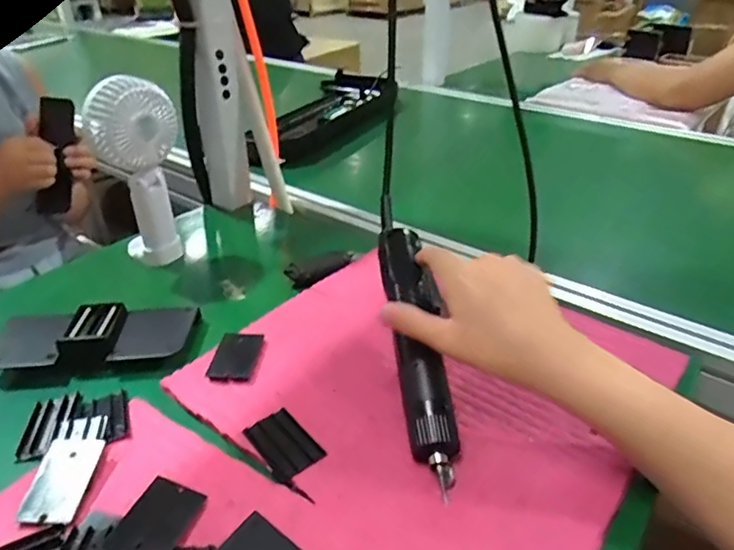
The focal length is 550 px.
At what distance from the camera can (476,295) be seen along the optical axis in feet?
1.190

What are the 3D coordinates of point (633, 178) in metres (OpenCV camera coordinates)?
(0.517, -0.187, 1.063)

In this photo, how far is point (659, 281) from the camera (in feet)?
3.777

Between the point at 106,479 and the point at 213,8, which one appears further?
the point at 213,8

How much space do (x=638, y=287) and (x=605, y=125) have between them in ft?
1.194

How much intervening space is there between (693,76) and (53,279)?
126.0cm

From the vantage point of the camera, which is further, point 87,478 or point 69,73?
point 69,73

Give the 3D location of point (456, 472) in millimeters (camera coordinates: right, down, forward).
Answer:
(60, 132, 366)

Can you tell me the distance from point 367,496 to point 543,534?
0.109m

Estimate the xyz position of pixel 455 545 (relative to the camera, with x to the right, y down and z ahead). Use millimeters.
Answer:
(52, 160, 322)

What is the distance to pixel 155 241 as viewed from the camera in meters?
0.594

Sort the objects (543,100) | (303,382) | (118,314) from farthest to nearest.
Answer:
(543,100) → (118,314) → (303,382)

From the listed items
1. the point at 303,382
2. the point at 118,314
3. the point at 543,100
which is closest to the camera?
the point at 303,382

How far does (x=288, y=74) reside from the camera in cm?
147.0

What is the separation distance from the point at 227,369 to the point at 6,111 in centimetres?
65.3

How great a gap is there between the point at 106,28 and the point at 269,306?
1.974m

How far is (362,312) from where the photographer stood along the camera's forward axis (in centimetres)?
50.8

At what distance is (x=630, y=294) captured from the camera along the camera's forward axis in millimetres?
1221

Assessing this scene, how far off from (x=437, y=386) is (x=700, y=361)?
0.879ft

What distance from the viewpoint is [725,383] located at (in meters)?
0.481

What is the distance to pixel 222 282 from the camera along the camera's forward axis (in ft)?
1.901

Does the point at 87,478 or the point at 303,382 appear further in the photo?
the point at 303,382

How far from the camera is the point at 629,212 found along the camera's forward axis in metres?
1.120
